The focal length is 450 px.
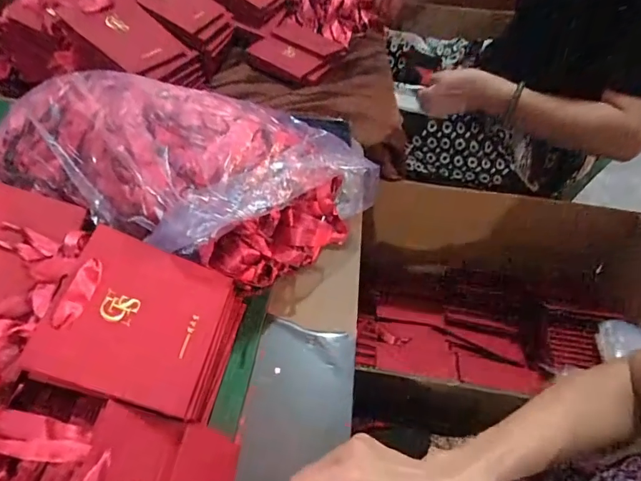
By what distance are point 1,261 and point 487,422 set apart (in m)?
0.580

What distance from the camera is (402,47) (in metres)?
1.008

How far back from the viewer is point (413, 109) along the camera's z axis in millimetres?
886

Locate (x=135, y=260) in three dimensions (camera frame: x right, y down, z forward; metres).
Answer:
(-0.176, 0.019, 0.430)

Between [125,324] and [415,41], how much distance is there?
88.6 cm

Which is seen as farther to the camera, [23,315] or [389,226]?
[389,226]

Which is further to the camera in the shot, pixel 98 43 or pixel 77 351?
pixel 98 43

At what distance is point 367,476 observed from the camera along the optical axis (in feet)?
1.119

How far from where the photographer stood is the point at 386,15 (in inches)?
43.84

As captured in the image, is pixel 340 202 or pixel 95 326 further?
pixel 340 202

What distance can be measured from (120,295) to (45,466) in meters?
0.143

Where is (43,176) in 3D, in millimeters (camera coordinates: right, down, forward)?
(-315, -73, 511)

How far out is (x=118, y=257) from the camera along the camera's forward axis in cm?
42.4

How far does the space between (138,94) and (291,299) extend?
30.3cm

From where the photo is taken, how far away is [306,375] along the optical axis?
0.498 m

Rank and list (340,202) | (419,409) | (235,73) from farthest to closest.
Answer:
1. (235,73)
2. (340,202)
3. (419,409)

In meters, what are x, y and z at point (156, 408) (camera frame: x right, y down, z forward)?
(-0.141, 0.145, 0.393)

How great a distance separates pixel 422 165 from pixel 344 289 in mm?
460

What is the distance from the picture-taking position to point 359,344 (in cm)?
82.5

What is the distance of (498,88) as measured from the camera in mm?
749

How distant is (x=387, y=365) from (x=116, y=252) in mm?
535

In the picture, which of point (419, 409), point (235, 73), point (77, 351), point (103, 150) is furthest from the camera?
point (235, 73)

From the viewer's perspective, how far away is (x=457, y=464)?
14.38 inches
